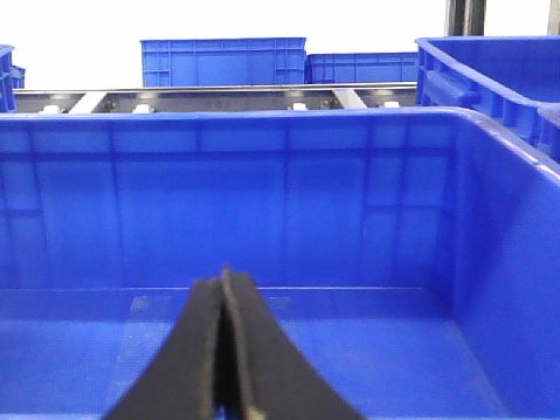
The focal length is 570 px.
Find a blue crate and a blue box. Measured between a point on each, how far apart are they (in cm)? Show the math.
Blue crate: pixel (187, 61), depth ≈ 152.1 cm
Blue box: pixel (19, 269), depth ≈ 50.2 cm
Gap across the image ≈ 37.4 cm
Depth gap = 152.1 - 50.2 = 101.9 cm
Straight-line distance = sqrt(gap across the image^2 + depth gap^2) = sqrt(37.4^2 + 101.9^2) = 108.5 cm
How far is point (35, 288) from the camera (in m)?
0.508
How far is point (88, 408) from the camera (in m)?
0.390
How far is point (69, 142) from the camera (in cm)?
46.0
